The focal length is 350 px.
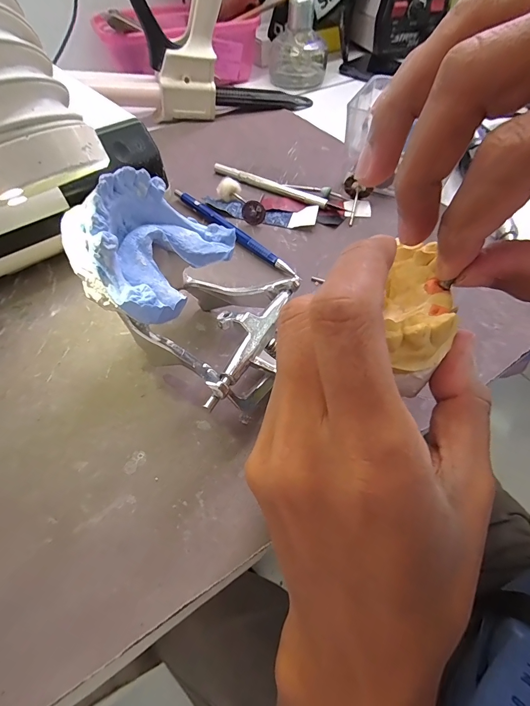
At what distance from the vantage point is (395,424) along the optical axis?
8.4cm

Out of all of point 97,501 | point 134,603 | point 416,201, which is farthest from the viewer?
point 97,501

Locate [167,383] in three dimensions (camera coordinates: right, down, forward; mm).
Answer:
(-55, 17, 194)

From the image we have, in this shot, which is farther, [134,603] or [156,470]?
[156,470]

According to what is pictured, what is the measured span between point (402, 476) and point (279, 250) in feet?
0.695

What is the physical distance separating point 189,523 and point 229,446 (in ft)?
0.127

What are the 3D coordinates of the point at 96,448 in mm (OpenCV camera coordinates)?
(-84, 48, 173)

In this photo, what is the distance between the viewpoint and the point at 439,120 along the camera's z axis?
97 millimetres

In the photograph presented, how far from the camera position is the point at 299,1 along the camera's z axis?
40.5 cm

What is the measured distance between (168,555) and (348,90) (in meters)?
0.597

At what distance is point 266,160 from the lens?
342 mm

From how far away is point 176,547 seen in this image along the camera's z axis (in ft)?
0.485

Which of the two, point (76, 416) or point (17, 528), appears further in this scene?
point (76, 416)

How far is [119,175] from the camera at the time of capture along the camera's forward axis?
0.156 m

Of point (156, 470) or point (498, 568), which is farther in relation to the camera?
point (498, 568)

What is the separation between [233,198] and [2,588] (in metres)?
0.285

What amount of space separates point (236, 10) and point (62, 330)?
460 mm

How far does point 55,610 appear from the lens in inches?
5.35

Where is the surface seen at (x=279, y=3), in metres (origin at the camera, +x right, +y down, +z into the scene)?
(0.018, -0.422, 0.417)

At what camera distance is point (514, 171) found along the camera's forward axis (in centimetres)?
8.8

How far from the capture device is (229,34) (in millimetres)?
415

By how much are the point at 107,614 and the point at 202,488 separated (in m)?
0.057

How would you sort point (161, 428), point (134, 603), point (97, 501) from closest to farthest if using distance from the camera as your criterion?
1. point (134, 603)
2. point (97, 501)
3. point (161, 428)
